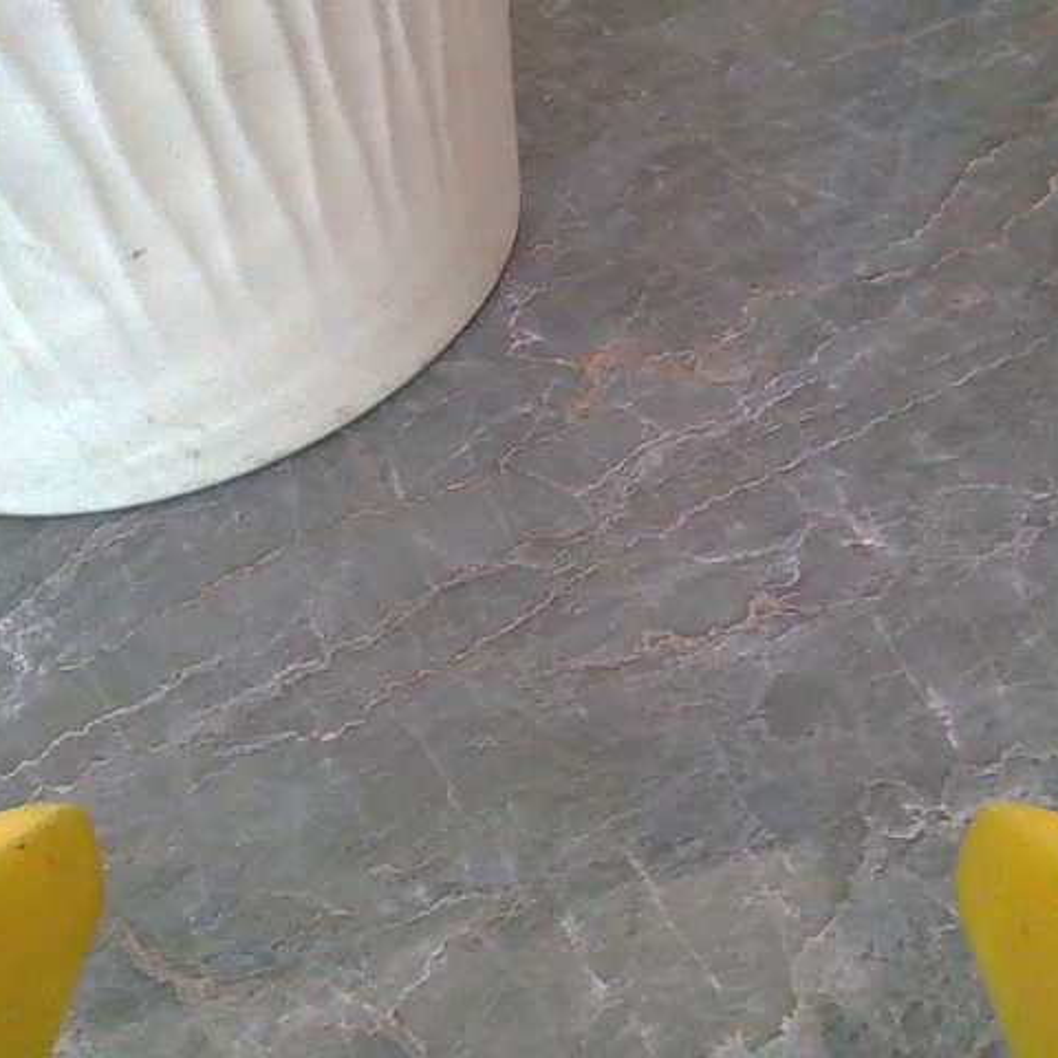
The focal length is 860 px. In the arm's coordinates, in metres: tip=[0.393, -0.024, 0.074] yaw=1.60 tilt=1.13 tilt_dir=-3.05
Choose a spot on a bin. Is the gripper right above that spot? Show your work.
Bin: at (144, 221)
Spot straight below the gripper: (580, 964)
Offset right in the image ≈ -0.063 m
Offset up in the image ≈ 0.101 m
Image right, in the arm's axes = (cos(yaw), sin(yaw)) = (cos(1.60), sin(1.60)) = (-0.029, 1.000)
Image up, in the arm's axes = (-sin(yaw), cos(yaw)) = (-1.000, -0.029)
Move = offset right · image right + offset up · image up = -0.063 · (-0.029, 1.000) + 0.101 · (-1.000, -0.029) = (-0.099, -0.066) m
Goal = tip + move = (0.393, -0.024) + (-0.099, -0.066) = (0.294, -0.090) m
Length of the move = √((-0.099)² + (-0.066)²) = 0.119 m
Lined up (within 0.02 m)? 0.119 ≥ 0.02, so no
